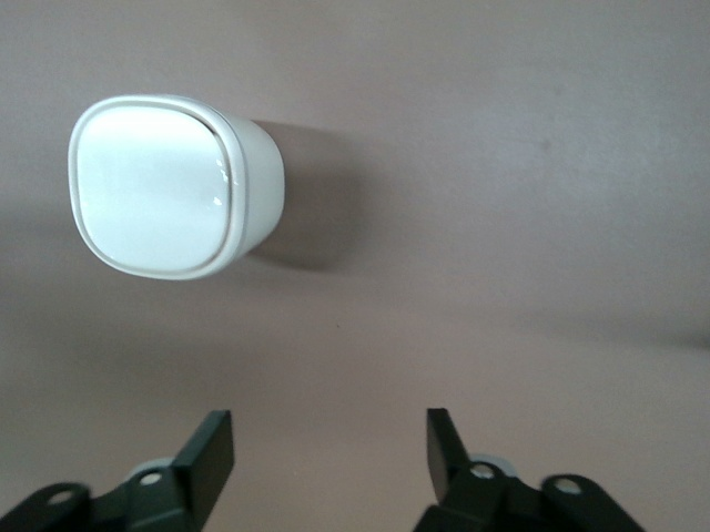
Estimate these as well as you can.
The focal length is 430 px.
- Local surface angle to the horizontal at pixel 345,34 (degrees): 0
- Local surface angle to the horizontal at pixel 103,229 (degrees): 6
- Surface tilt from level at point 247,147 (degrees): 87
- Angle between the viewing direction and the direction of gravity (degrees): 16
